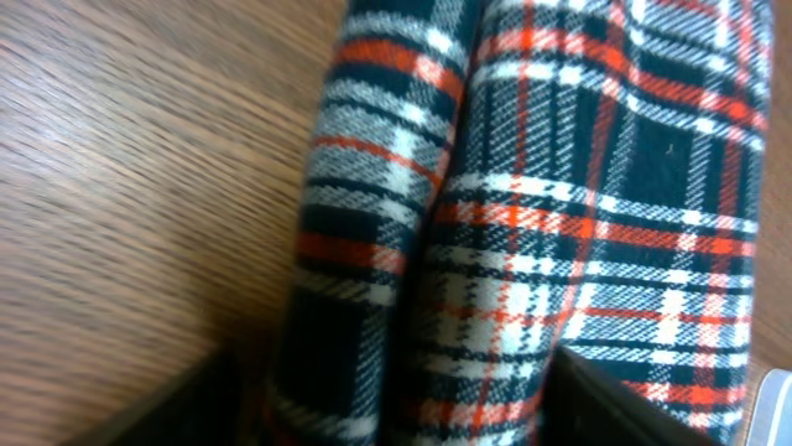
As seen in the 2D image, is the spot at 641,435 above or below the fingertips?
below
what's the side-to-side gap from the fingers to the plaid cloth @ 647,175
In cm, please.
right 7.1 cm
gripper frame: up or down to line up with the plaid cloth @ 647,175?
up
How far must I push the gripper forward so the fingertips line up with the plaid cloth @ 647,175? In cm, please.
3.6 cm
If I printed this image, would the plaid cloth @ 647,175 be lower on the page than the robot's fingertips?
no
